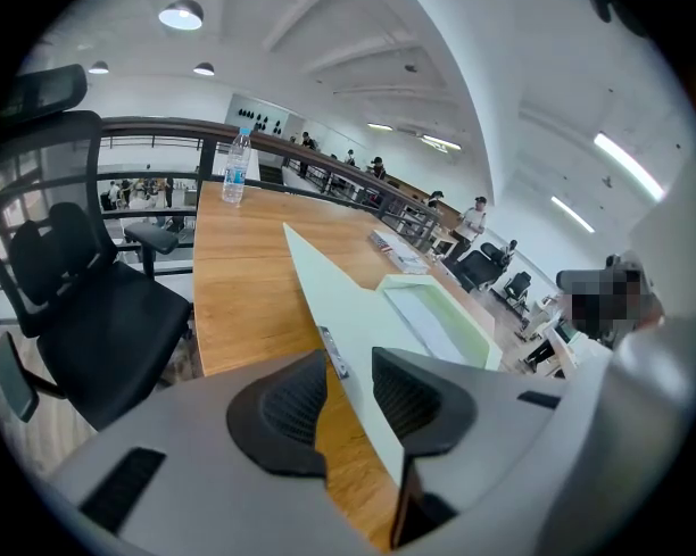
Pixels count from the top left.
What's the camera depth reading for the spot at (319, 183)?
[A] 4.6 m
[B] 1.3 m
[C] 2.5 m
A

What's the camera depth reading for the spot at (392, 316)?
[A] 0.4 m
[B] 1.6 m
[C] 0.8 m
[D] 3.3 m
A

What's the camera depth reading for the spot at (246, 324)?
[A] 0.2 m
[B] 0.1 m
A

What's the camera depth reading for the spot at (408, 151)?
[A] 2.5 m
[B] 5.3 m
B

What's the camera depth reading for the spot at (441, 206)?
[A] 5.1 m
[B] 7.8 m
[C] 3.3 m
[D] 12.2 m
A

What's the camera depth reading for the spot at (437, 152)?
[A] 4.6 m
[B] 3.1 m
A

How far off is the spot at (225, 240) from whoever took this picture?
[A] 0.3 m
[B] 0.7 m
A

